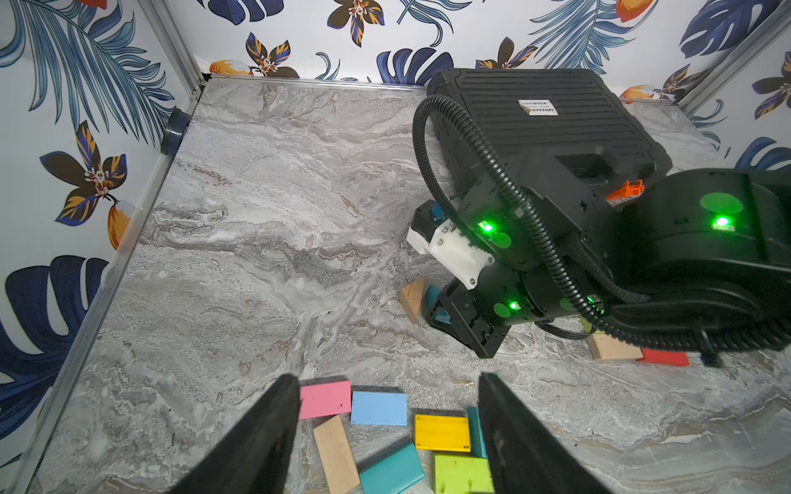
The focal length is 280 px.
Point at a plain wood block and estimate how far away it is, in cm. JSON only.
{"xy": [336, 457], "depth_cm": 27.8}
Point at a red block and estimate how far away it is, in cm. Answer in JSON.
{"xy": [679, 361], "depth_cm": 36.0}
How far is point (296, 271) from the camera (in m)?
0.382
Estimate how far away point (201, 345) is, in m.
0.327
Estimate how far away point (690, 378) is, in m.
0.360
